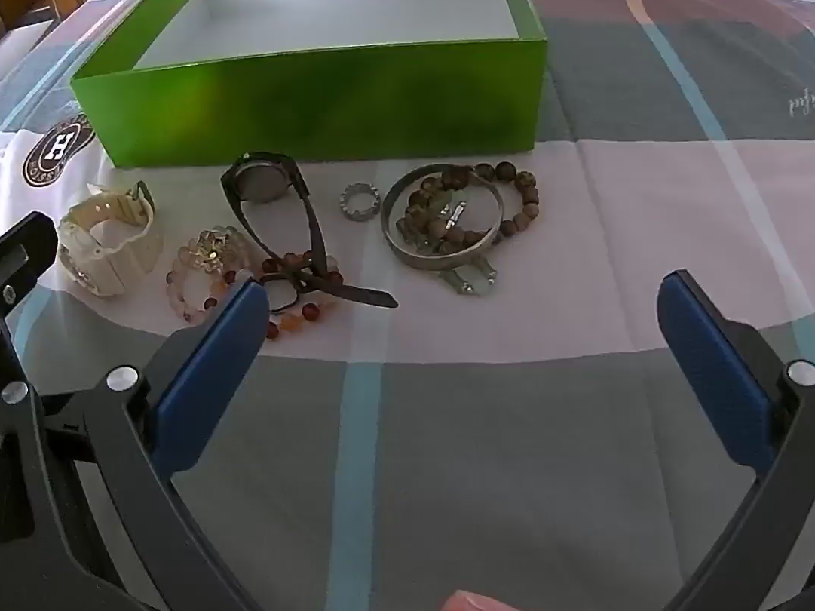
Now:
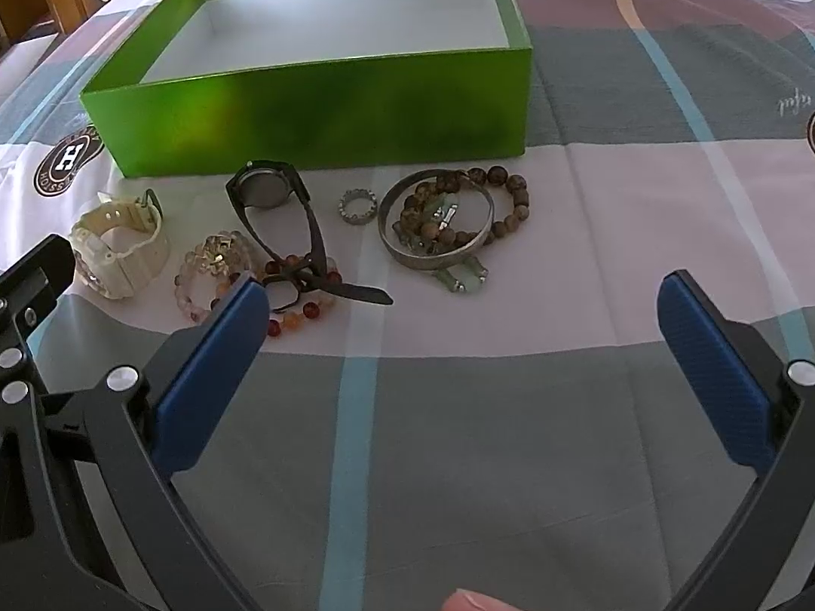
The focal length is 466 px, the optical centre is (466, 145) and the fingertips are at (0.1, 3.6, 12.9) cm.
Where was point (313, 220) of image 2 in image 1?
[313, 216]
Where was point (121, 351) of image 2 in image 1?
[113, 350]
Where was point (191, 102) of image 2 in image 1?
[186, 89]
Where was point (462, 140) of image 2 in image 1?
[471, 134]
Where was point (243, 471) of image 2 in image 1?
[242, 474]
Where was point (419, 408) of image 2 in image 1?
[426, 416]
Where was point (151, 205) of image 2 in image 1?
[143, 198]
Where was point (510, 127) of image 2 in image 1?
[521, 121]
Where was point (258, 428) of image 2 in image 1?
[258, 431]
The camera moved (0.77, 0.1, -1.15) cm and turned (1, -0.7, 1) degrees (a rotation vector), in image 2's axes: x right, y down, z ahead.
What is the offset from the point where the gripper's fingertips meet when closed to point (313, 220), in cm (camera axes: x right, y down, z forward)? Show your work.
In image 1: (313, 216)
Lens distortion: small
With the camera's turn undone = (313, 216) rotated by (-1, 0.7, -1) degrees = (320, 227)
Disparity in x = 320 - 313 = 7 px, too small to triangulate
Depth: about 22.7 cm
Right of the camera: about -7.8 cm
Down from the camera: about 3.8 cm
Offset = (right, down, depth) - fingertips = (-7.8, 3.8, 22.7) - (0.1, 3.6, 12.9) = (-7.9, 0.2, 9.8) cm
If I closed now, would that point be between the fingertips? no
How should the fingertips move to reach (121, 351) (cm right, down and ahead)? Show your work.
In image 1: (113, 350)
Lens distortion: too large to triangulate
Depth: about 17.2 cm
Right of the camera: about -17.7 cm
Down from the camera: about 10.6 cm
Offset = (right, down, depth) - fingertips = (-17.7, 10.6, 17.2) - (0.1, 3.6, 12.9) = (-17.8, 7.0, 4.3) cm
If I closed now, would that point be between the fingertips? no
